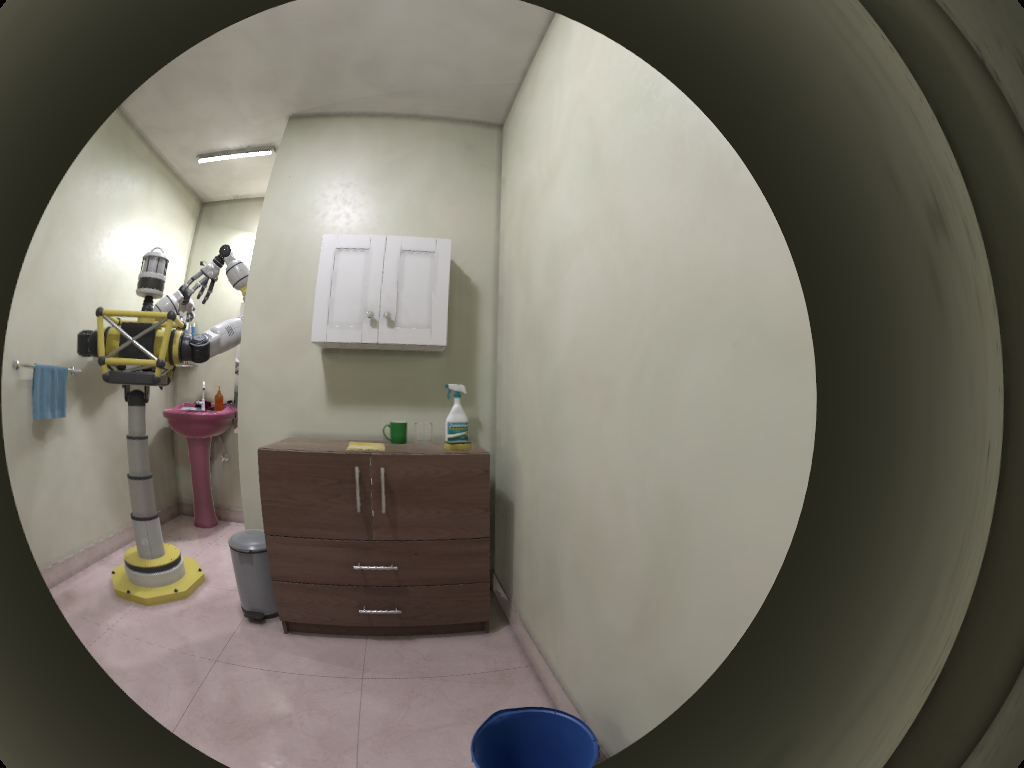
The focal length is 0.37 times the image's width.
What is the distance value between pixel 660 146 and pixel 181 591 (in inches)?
96.60

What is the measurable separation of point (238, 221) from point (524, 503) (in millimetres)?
3084

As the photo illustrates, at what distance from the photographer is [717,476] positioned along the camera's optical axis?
49.8 centimetres

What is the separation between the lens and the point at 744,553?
425 mm

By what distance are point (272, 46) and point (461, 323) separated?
5.812 ft

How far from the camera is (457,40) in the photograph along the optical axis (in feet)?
4.090

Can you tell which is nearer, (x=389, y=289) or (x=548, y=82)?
(x=548, y=82)

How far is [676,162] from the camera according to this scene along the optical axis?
568mm

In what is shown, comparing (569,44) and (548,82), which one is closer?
(569,44)

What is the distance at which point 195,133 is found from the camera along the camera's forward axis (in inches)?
57.48

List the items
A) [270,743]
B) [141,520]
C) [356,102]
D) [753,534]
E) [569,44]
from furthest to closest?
[356,102]
[141,520]
[569,44]
[270,743]
[753,534]

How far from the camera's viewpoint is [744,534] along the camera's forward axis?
43.1 centimetres

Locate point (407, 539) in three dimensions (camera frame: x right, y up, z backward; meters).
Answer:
(-0.396, -0.589, -1.331)

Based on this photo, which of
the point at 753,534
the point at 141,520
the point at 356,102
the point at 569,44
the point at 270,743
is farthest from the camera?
the point at 356,102

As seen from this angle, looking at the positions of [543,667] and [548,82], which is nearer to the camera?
[543,667]

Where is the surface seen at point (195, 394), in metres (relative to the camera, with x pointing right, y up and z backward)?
(-2.480, -0.082, -2.281)

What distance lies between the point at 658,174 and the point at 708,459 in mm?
529

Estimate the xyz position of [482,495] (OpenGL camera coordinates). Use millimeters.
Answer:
(-112, -425, -1415)

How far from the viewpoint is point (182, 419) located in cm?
191.5

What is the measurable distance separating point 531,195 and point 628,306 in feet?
2.924

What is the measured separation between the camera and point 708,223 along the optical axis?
51.2cm

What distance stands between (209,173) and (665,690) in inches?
143.05

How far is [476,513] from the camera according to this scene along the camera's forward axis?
1.406 m
